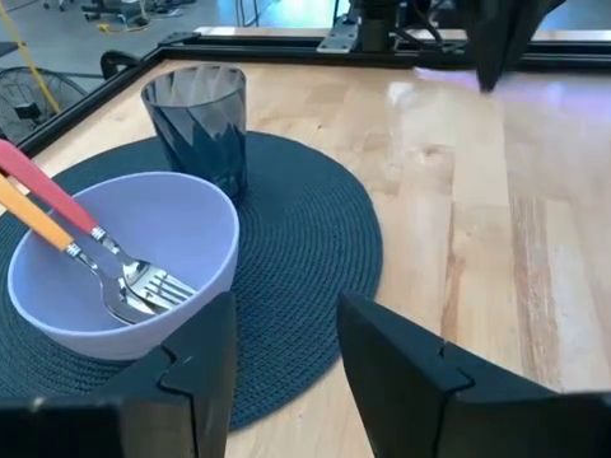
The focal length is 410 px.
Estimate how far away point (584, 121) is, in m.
0.435
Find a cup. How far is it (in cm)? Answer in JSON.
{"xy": [197, 158], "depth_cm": 34.7}
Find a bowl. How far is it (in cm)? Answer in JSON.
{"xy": [167, 214], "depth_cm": 31.6}
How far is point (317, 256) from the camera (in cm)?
32.9
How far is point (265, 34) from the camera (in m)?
0.727
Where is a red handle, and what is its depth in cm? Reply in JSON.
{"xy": [5, 154], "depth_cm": 28.5}
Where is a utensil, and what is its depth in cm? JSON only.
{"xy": [124, 304], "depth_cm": 27.2}
